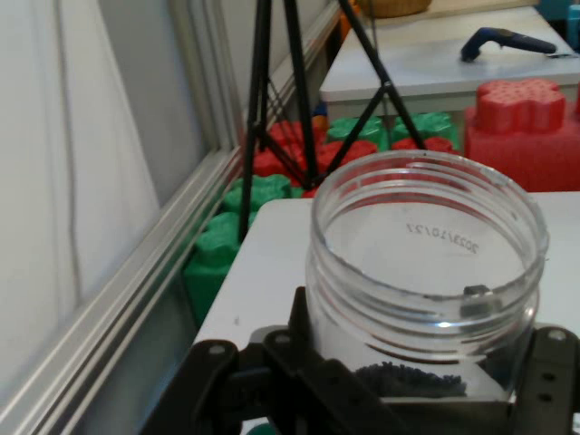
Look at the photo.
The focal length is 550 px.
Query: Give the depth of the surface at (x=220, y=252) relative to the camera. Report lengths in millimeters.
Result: approximately 903 mm
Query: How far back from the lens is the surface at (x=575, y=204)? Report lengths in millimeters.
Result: approximately 759 mm
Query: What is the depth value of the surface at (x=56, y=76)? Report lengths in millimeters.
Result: approximately 730 mm
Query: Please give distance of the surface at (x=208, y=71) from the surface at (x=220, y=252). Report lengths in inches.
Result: approximately 16.6 in
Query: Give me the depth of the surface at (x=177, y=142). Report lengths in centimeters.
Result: approximately 106.4 cm
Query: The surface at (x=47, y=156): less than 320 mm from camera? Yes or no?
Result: no
